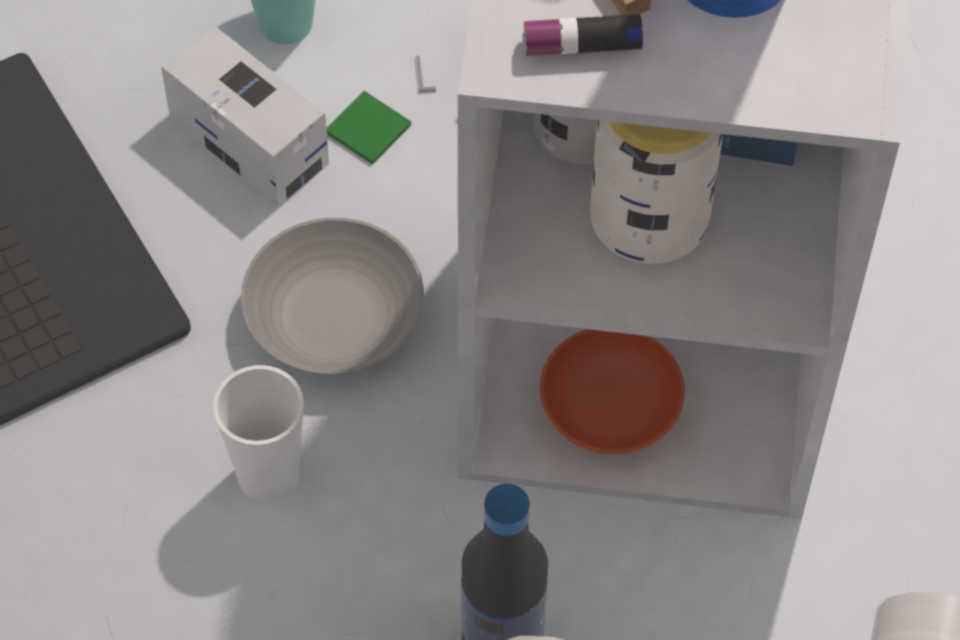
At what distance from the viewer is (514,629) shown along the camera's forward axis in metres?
1.772

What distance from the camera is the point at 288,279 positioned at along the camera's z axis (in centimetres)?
201.7

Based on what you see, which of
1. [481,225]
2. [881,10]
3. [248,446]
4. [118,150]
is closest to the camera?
[881,10]

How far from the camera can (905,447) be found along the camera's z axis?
1954 mm

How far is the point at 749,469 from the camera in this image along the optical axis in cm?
193.1

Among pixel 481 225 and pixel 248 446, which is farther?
pixel 248 446

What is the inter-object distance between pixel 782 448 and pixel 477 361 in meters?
0.268

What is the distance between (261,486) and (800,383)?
41.8 centimetres

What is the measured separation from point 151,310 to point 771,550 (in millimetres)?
518

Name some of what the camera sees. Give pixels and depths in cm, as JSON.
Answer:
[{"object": "box", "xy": [246, 115], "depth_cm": 202.0}, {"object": "bottle", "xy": [504, 572], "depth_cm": 171.5}]

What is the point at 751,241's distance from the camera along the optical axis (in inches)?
68.76

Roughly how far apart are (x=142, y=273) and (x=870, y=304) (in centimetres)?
57.8

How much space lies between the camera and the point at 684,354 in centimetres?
198.2

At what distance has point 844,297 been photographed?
5.400 feet

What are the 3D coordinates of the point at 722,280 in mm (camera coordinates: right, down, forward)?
(165, -27, 1730)

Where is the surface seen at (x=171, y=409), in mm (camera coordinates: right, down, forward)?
(-239, 69, 1967)

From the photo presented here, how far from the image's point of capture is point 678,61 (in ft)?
4.994

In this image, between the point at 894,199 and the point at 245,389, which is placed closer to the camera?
the point at 245,389
